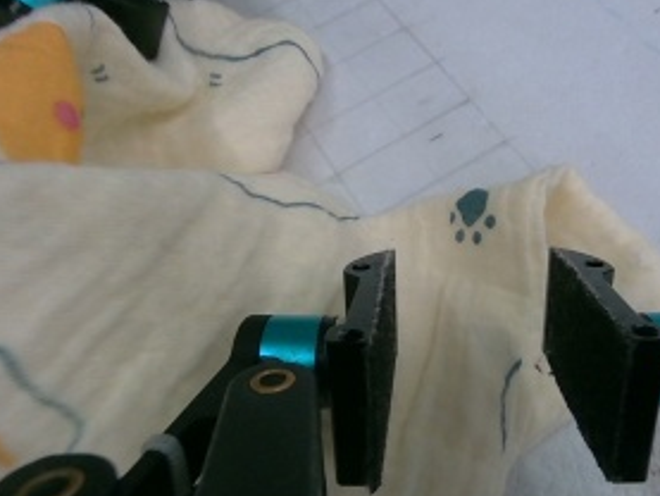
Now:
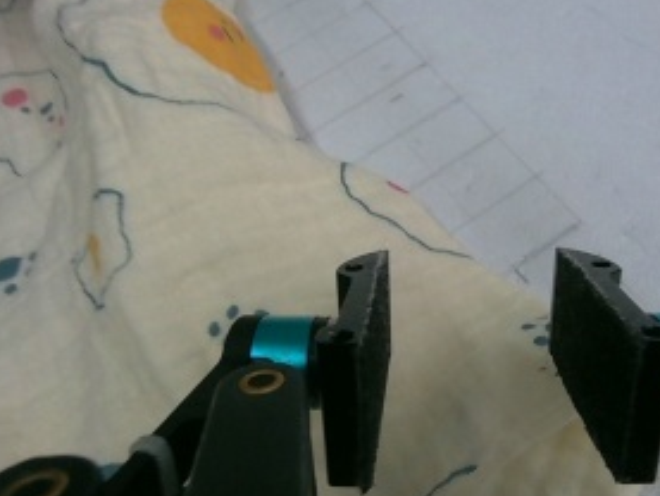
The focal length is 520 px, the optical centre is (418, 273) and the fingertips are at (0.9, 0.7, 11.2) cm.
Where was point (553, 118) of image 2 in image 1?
[611, 169]
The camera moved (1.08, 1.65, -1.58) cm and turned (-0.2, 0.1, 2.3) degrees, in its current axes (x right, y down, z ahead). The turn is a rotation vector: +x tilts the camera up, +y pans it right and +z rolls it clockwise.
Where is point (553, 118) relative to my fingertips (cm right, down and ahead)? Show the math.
Same point in image 1: (611, 169)
Lens distortion: small
Corrected for the turn = (611, 169) rotated by (0.2, -0.1, -2.3) degrees = (606, 160)
Disparity in x = 606 - 553 = 53 px
Pixels from centre = 606 - 418 = 188 px
Depth = (focal length * move right - pixels from centre * move ahead) / disparity = (520 * 1.08 - 188 * (-1.58)) / 53 = (561.6 - (-297.04)) / 53 = 858.64 / 53 = 16.2 cm
Right of the camera = (x - centre x) * depth / focal length = (553 - 418) * 16.2 / 520 = 4.2 cm
Down from the camera = (y - centre y) * depth / focal length = (118 - 273) * 16.2 / 520 = -4.8 cm
Offset = (right, down, depth) - fingertips = (4.2, -4.8, 16.2) - (0.9, 0.7, 11.2) = (3.3, -5.5, 5.0) cm
Between the fingers? no
